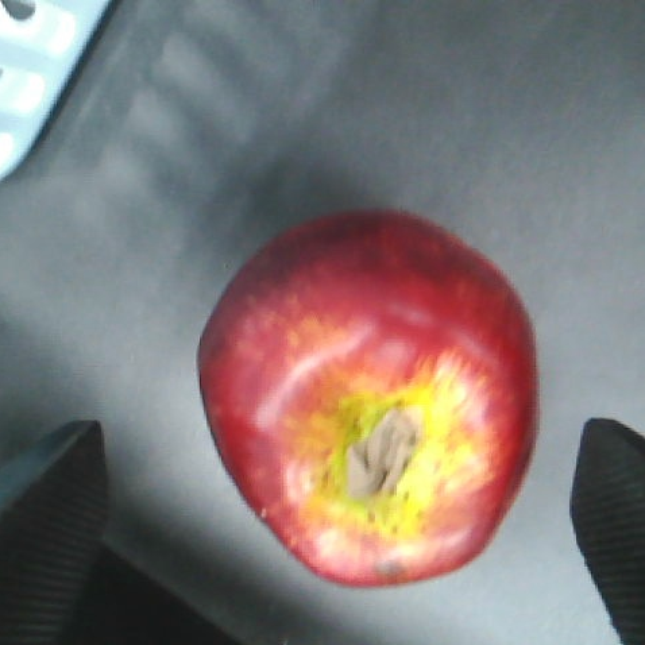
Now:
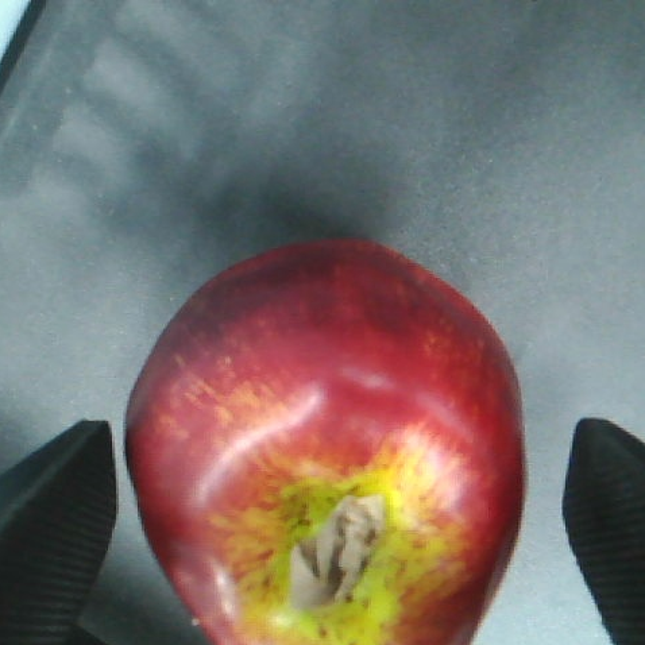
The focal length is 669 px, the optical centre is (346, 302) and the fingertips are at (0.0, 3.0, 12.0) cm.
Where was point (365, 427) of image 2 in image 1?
[408, 352]
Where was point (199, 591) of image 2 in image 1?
[268, 484]
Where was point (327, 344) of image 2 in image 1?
[377, 286]
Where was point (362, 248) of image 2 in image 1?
[402, 215]
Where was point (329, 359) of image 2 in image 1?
[379, 297]
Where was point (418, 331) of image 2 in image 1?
[452, 279]
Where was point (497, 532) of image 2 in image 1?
[516, 439]
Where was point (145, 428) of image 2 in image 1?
[223, 353]
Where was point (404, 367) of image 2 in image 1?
[440, 307]
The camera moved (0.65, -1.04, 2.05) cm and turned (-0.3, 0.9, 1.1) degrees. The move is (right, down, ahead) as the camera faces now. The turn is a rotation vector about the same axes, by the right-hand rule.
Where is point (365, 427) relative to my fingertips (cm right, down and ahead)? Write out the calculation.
In image 1: (408, 352)
Lens distortion: small
Without the rotation = (408, 352) rotated by (0.3, -0.9, -1.1) degrees = (398, 347)
Shift in y = 347 - 427 = -80 px
Pixels from centre = 347 - 302 = 45 px
Depth = (focal length * move down - pixels from centre * move ahead) / shift = (669 * (-1.04) - 45 * 2.05) / (-80) = (-695.76 - 92.25) / (-80) = -788.01 / (-80) = 9.9 cm
Right of the camera = (x - centre x) * depth / focal length = (365 - 346) * 9.9 / 669 = 0.3 cm
Down from the camera = (y - centre y) * depth / focal length = (427 - 302) * 9.9 / 669 = 1.8 cm
From the fingertips = (right, down, depth) - fingertips = (0.3, 1.8, 9.9) - (0.0, 3.0, 12.0) = (0.3, -1.2, -2.1) cm
Would the fingertips close on that exact spot? no
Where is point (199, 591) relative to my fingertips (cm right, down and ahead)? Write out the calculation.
In image 1: (268, 484)
Lens distortion: small
Without the rotation = (268, 484) rotated by (0.3, -0.9, -1.1) degrees = (261, 482)
Shift in y = 482 - 591 = -109 px
Pixels from centre = 482 - 302 = 180 px
Depth = (focal length * move down - pixels from centre * move ahead) / shift = (669 * (-1.04) - 180 * 2.05) / (-109) = (-695.76 - 369) / (-109) = -1064.76 / (-109) = 9.8 cm
Right of the camera = (x - centre x) * depth / focal length = (199 - 346) * 9.8 / 669 = -2.2 cm
Down from the camera = (y - centre y) * depth / focal length = (591 - 302) * 9.8 / 669 = 4.2 cm
From the fingertips = (right, down, depth) - fingertips = (-2.2, 4.2, 9.8) - (0.0, 3.0, 12.0) = (-2.2, 1.2, -2.2) cm
Would the fingertips close on that exact spot? maybe
